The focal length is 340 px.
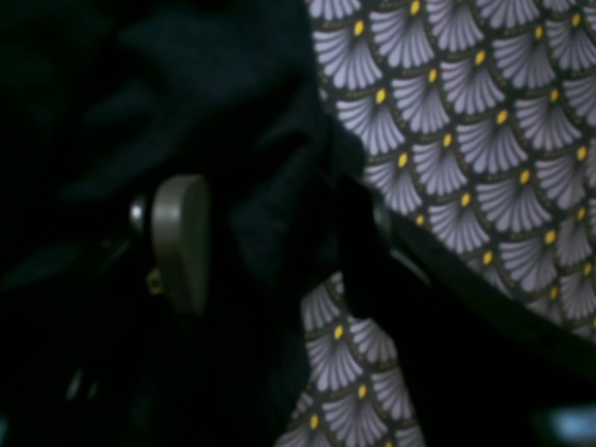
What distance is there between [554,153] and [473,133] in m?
0.04

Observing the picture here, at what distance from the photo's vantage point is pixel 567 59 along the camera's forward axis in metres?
0.17

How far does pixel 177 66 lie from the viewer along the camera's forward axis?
0.367ft

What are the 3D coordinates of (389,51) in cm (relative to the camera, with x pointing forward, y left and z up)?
(14.9, -3.9, 7.4)

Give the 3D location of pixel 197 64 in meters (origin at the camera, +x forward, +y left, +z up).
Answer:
(0.114, 0.035, 0.054)

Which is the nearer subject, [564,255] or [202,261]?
[202,261]

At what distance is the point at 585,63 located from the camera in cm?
17.0

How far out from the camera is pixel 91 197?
10.7 centimetres

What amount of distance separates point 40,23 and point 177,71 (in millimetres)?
45

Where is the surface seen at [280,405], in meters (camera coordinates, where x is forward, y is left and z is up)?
(0.137, 0.008, -0.074)

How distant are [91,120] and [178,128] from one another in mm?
28

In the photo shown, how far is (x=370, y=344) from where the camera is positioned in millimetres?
154

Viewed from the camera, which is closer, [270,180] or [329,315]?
[270,180]

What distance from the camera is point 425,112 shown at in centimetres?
15.5

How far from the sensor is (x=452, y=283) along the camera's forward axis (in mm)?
67

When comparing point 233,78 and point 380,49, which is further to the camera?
point 380,49

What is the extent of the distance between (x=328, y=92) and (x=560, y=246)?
133 millimetres

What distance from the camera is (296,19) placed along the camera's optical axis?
0.14m

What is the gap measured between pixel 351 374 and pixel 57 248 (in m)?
0.13

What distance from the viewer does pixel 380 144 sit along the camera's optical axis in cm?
15.1

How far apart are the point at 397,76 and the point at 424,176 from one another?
0.149 ft
